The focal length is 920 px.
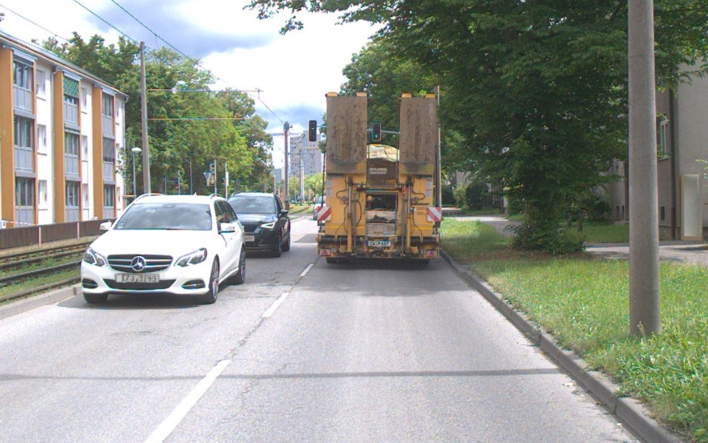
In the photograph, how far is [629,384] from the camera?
6.67 m

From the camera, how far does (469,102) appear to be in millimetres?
21270

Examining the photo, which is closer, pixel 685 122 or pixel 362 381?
pixel 362 381

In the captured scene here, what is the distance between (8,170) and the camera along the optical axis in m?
41.5

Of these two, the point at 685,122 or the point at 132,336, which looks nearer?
the point at 132,336

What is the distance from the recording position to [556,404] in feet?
22.8

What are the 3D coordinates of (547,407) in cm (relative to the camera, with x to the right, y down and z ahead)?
(142, 130, 677)

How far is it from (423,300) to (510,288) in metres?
1.32

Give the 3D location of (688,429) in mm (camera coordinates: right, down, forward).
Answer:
(2004, 1186, 5505)

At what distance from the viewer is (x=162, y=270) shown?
12744 millimetres

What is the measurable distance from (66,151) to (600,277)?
39.4 metres

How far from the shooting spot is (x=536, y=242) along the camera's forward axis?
827 inches

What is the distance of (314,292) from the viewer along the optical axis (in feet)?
48.8

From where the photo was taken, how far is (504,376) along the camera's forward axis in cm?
795

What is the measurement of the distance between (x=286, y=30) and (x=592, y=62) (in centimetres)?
972

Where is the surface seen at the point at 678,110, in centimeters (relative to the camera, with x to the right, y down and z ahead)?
(912, -299, 2560)

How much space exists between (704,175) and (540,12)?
9.35 meters

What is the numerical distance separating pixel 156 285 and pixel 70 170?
128 ft

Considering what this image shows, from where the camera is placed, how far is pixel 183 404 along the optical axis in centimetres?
698

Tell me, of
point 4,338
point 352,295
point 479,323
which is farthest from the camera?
point 352,295

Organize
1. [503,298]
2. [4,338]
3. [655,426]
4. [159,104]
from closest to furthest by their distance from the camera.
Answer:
[655,426] → [4,338] → [503,298] → [159,104]

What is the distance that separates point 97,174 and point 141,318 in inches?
1774

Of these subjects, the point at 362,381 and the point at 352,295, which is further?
the point at 352,295
